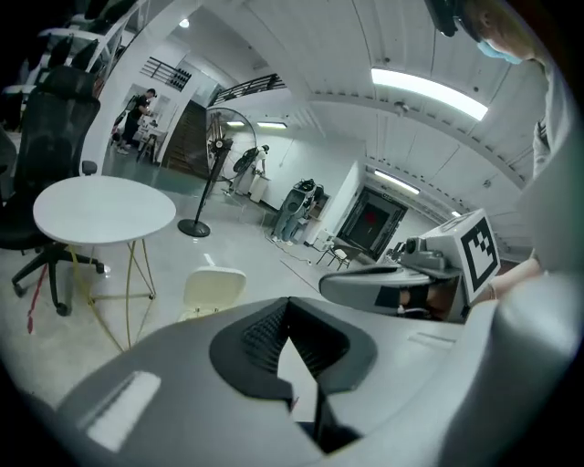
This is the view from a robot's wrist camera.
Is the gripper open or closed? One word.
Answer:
Open
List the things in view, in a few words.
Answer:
Round table, chairs, standing fan, people, marker cube, gripper
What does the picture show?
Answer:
A fisheye view from a gripper in a large white indoor space with people, furniture and equipment.
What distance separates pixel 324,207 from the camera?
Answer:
It's roughly 3.03 m from the lens.
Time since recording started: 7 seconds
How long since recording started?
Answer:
It has been 7 seconds since recording started.
